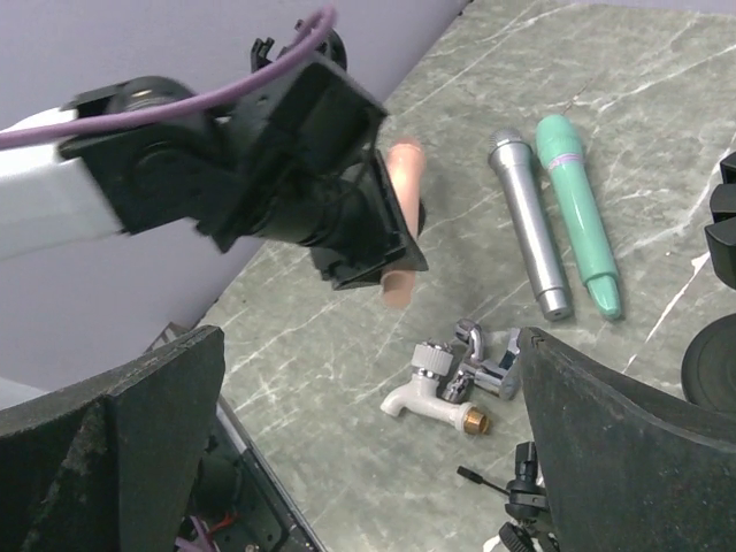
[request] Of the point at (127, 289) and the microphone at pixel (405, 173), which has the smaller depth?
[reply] the microphone at pixel (405, 173)
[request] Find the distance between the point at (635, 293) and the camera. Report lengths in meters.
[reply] 0.437 meters
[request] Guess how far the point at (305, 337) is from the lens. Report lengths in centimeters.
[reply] 61.9 centimeters
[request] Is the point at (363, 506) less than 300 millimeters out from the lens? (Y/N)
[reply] N
